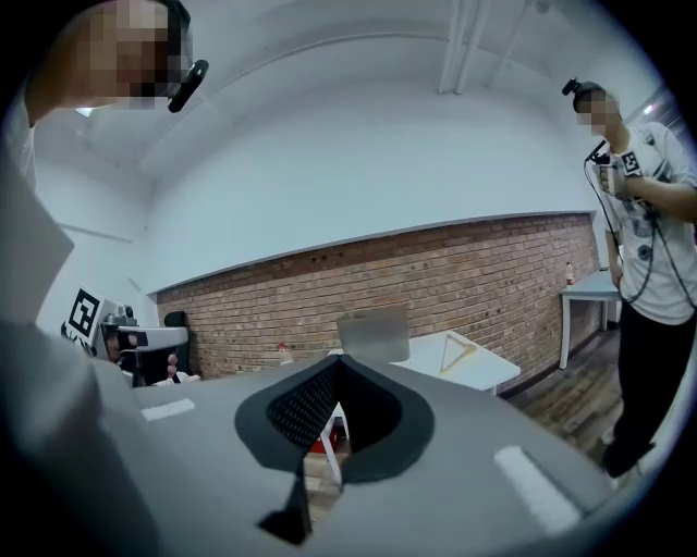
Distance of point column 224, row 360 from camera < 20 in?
Nope.

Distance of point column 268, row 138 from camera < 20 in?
Nope.

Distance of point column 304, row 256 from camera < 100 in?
Yep.

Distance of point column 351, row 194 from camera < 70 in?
Yep.

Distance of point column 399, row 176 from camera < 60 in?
Yep.

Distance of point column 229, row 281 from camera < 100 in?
Yep.

